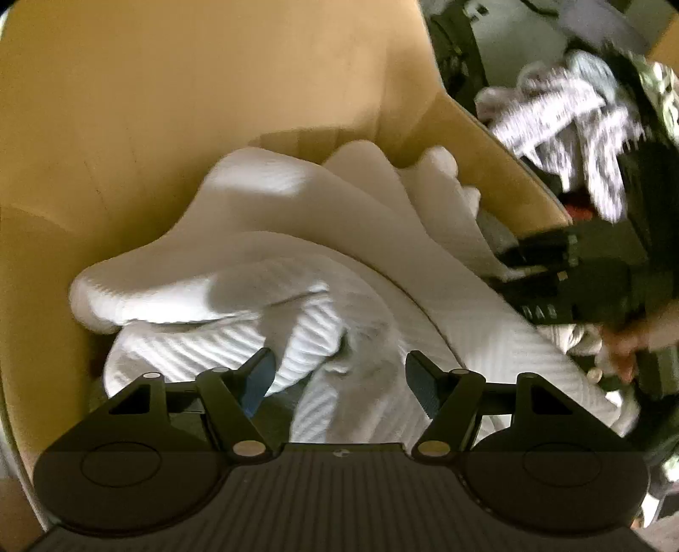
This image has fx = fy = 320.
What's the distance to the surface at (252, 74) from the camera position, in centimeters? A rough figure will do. 25
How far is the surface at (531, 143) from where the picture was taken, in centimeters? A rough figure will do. 38
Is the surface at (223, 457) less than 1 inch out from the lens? no
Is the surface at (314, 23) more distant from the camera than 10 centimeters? yes
